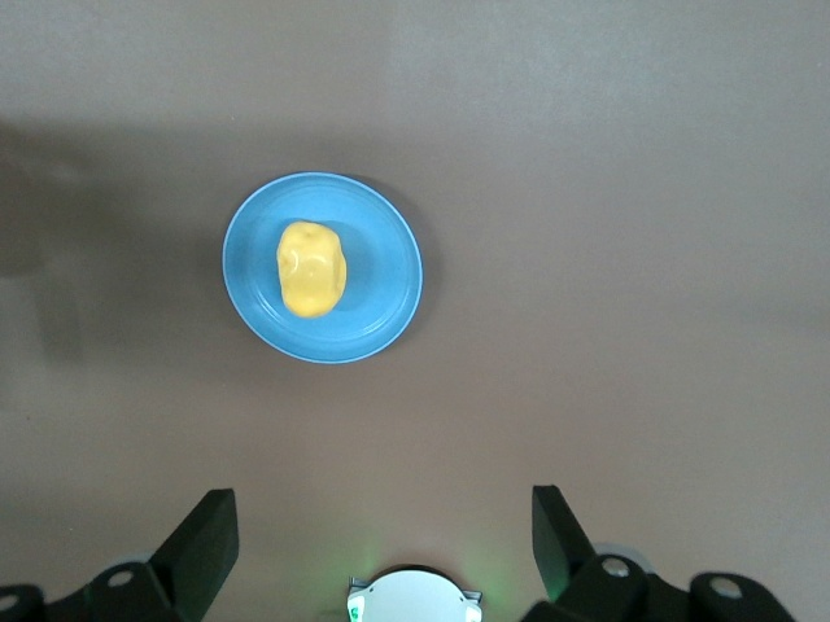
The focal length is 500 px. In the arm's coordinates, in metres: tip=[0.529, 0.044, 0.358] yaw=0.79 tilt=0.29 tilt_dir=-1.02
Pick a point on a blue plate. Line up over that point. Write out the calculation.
Blue plate: at (376, 307)
Spot straight below the gripper: (428, 232)
Gap right in the image ≈ -0.054 m
Gap up in the image ≈ -0.079 m
Image right, in the arm's axes = (cos(yaw), sin(yaw)) = (cos(0.79), sin(0.79)) = (0.704, 0.710)
Image up, in the arm's axes = (-sin(yaw), cos(yaw)) = (-0.710, 0.704)
Move = gap right × image right + gap up × image up = -0.054 × (0.704, 0.710) + (-0.079) × (-0.710, 0.704) = (0.018, -0.094) m
New position = tip + move = (0.529, 0.044) + (0.018, -0.094) = (0.547, -0.050) m
Distance to move = √(0.018² + (-0.094)²) = 0.096 m
Lined up before the move (within 0.02 m)? 0.096 ≥ 0.02, so no
